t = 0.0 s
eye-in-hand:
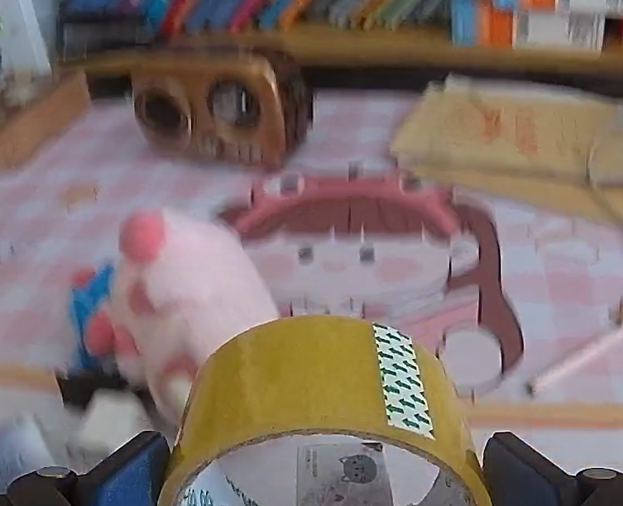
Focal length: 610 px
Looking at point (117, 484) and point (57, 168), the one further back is point (57, 168).
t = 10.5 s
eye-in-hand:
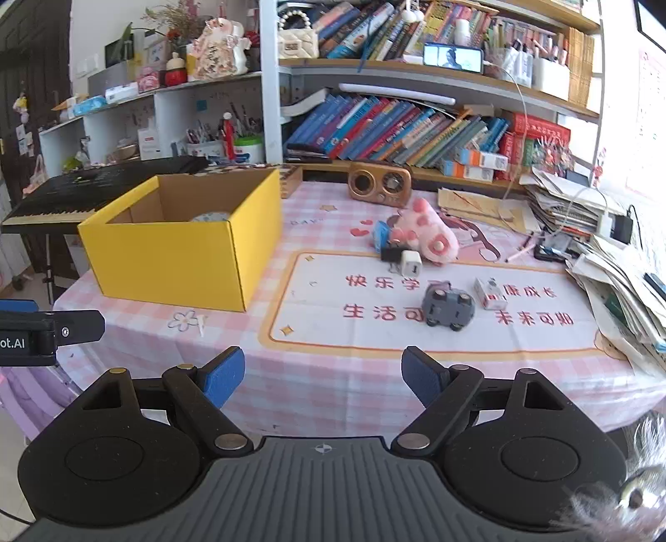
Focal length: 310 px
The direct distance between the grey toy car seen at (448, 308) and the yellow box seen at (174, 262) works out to 310 millimetres.
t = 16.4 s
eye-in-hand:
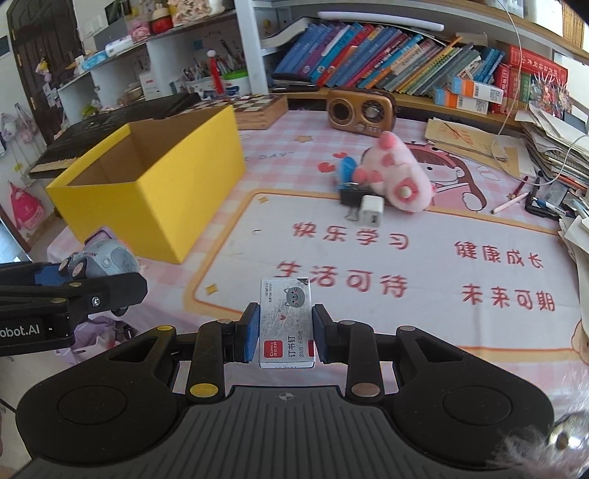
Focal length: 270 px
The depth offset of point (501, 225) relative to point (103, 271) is 152 millimetres.
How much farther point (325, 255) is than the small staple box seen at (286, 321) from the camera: 158 millimetres.
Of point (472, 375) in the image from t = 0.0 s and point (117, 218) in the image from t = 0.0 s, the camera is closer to point (472, 375) in the image from t = 0.0 s.
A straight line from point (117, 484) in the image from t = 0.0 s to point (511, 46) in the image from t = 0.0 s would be 531 millimetres long.
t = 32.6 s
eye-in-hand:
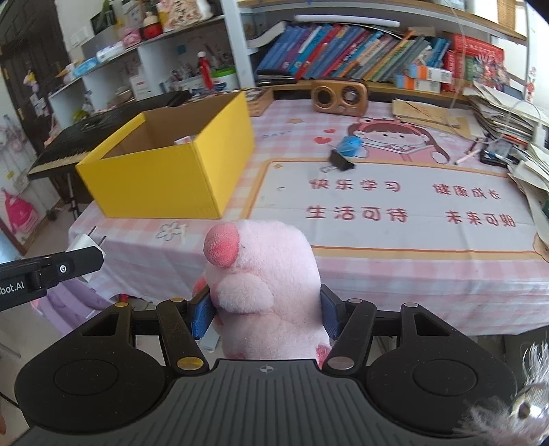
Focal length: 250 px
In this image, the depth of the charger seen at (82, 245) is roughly 158 millimetres.
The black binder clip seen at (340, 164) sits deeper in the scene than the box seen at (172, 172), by 89 millimetres.
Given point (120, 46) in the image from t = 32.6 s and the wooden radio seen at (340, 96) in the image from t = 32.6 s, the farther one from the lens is point (120, 46) in the image from t = 32.6 s.
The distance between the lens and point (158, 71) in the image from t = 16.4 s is 747 millimetres.
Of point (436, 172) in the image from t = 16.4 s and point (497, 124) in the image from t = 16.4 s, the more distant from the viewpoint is point (497, 124) in the image from t = 16.4 s.
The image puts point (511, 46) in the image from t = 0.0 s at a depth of 526 millimetres.
